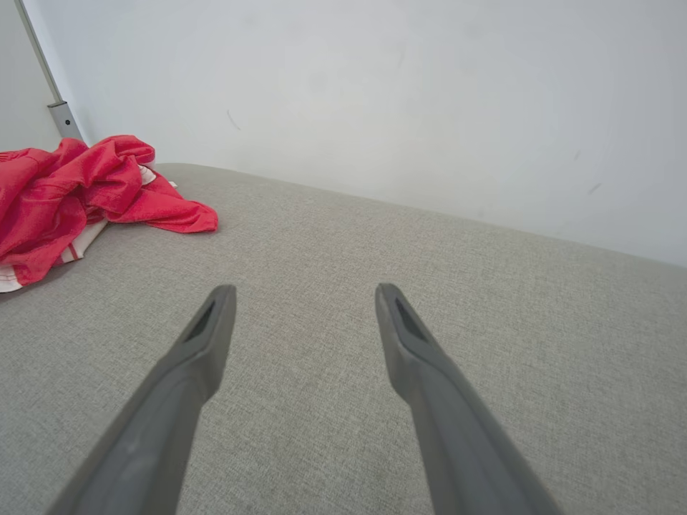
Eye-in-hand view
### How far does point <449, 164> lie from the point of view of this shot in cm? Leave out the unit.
49.2

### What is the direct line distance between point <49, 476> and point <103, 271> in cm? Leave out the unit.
16.3

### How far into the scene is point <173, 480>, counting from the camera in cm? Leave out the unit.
6.2

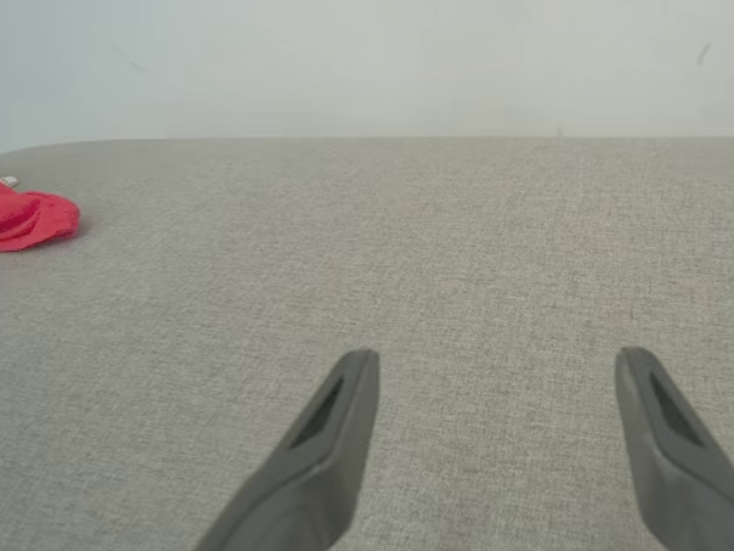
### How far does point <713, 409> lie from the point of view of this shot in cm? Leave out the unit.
16.6

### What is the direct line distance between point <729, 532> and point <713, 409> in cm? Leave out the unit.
12.4

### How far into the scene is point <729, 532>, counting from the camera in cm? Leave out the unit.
6.1

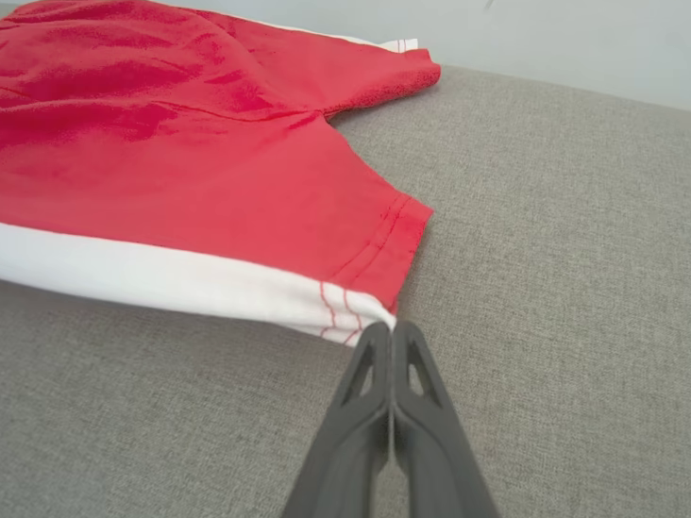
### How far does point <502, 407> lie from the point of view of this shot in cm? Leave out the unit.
16.6

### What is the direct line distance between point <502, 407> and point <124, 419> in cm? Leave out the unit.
14.2

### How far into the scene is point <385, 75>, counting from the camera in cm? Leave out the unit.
30.6

